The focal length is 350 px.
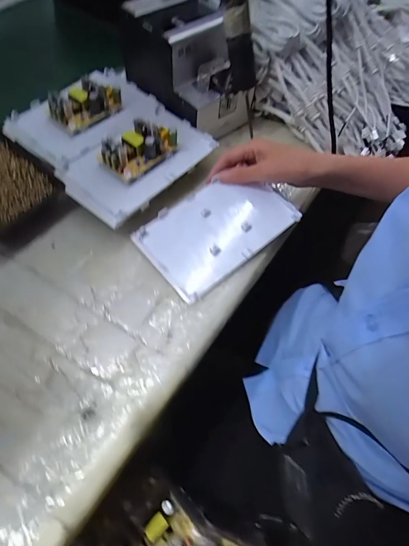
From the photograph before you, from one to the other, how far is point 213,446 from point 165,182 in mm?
422

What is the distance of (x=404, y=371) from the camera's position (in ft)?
0.813

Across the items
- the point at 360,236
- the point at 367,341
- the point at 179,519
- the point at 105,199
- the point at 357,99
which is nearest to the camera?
the point at 367,341

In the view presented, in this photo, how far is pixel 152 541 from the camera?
464 mm

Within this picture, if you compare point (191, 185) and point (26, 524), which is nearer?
point (26, 524)

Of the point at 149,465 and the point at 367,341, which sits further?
the point at 149,465

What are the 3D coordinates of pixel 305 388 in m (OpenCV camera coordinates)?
(0.130, 0.149, 0.456)

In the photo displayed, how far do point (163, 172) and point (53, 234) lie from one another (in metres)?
0.165

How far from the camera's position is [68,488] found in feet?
1.049

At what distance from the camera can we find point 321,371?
1.354 feet

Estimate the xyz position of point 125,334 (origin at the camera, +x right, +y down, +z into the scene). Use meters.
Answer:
(-0.090, 0.070, 0.399)

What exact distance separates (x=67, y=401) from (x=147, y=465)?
0.715 feet

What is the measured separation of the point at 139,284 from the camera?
1.430 feet

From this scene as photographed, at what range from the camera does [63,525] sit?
30.7cm

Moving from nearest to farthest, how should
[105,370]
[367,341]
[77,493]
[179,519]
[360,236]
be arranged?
[367,341] → [77,493] → [105,370] → [179,519] → [360,236]

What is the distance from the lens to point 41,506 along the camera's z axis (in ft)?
1.024

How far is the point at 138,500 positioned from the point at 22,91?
3.271ft

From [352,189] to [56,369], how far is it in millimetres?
430

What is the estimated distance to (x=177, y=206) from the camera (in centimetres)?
47.1

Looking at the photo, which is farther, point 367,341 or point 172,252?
point 172,252

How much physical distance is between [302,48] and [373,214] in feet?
1.457

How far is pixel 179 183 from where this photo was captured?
483 millimetres

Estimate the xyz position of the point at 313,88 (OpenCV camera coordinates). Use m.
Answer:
(0.165, -0.277, 0.531)
